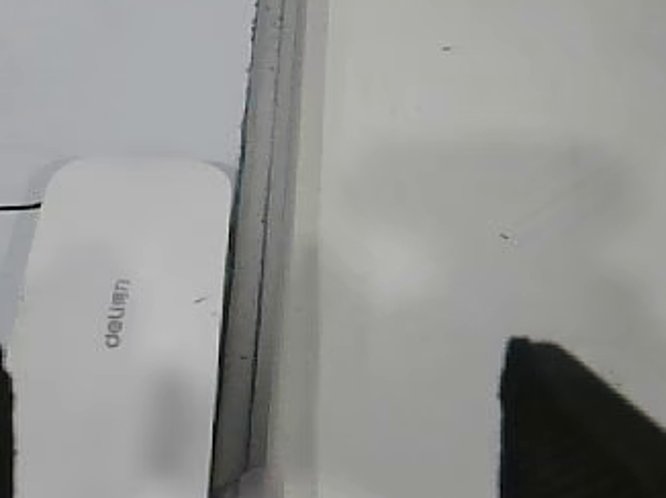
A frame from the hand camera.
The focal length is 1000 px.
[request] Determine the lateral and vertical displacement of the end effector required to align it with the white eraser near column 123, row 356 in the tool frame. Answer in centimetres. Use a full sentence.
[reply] The in-plane displacement from the gripper axis to the white eraser near column 123, row 356 amounts to 3.5 cm left and 8.7 cm down.
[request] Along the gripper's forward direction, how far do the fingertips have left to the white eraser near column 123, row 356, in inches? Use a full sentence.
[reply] The axial distance from the jaws to the white eraser near column 123, row 356 is 5.7 in.
